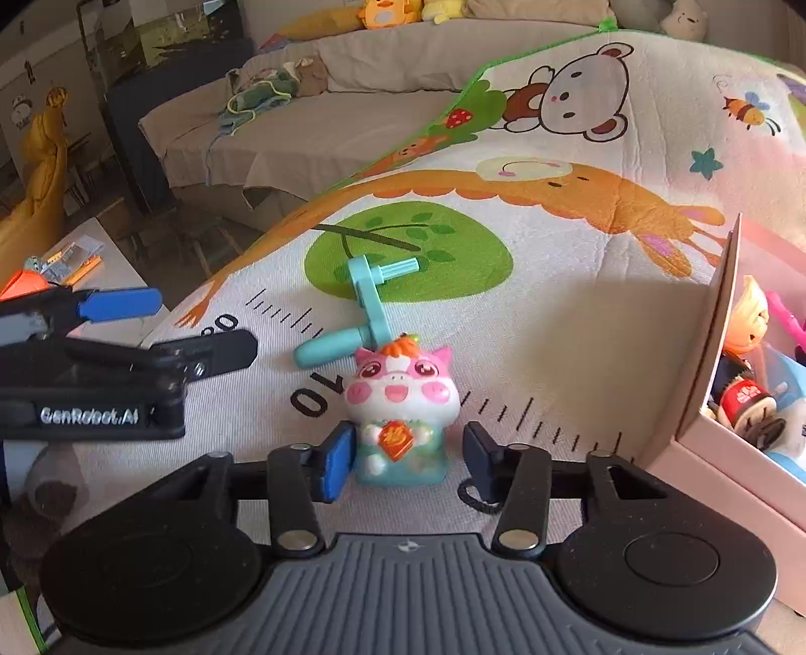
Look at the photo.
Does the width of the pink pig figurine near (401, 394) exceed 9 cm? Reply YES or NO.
NO

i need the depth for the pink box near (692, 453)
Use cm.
Maybe 9.5 cm.

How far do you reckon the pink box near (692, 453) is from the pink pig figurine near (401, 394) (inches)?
It comes to 4.2 in.

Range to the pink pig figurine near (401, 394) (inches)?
It's roughly 5.2 in from the lens.

